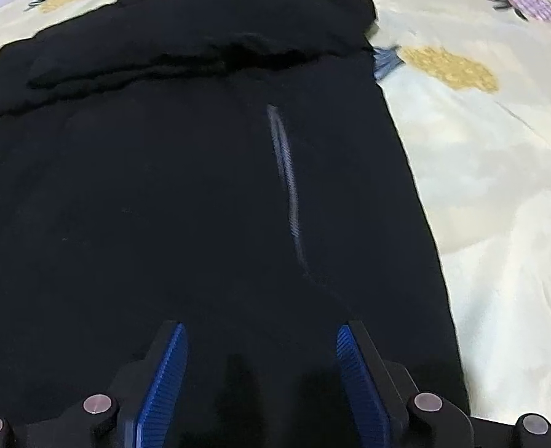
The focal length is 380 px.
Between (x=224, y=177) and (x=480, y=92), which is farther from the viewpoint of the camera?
(x=480, y=92)

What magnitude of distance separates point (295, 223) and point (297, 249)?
0.69 inches

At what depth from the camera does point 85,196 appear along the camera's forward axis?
235mm

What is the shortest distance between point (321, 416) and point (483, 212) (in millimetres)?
186

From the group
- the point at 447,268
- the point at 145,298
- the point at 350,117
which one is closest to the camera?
the point at 145,298

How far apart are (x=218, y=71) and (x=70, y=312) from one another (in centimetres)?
26.1

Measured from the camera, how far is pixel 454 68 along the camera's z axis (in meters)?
0.370

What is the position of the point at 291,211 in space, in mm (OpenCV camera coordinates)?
(9, -7, 221)

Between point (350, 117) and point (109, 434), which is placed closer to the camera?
point (109, 434)

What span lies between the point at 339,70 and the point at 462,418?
0.306m

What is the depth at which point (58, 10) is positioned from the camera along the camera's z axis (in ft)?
2.138

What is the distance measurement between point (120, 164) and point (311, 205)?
0.139 meters

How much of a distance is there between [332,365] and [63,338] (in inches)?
5.40

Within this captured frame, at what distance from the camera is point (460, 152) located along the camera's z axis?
0.286 m

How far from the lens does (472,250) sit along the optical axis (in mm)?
226

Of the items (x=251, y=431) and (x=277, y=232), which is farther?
(x=277, y=232)

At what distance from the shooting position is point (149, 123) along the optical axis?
28.6 centimetres

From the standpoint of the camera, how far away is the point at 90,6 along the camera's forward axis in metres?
0.596

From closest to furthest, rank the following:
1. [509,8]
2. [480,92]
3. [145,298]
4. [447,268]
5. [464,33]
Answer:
[145,298]
[447,268]
[480,92]
[464,33]
[509,8]

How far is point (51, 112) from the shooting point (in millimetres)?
334

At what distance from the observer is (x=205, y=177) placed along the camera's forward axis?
23.9cm

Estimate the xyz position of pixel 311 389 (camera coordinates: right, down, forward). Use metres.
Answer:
(0.017, 0.073, 0.158)

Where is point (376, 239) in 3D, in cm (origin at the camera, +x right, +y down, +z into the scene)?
(5.5, 0.8, 20.5)
